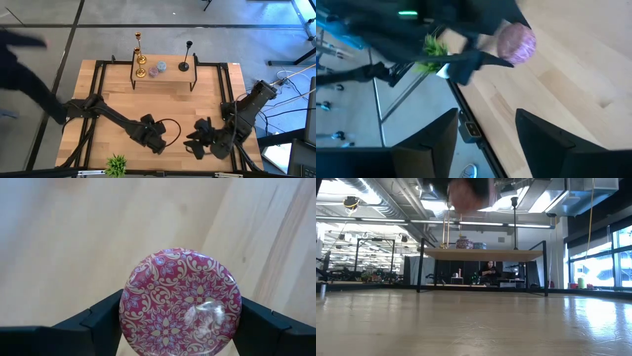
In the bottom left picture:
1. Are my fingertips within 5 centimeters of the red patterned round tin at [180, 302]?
yes
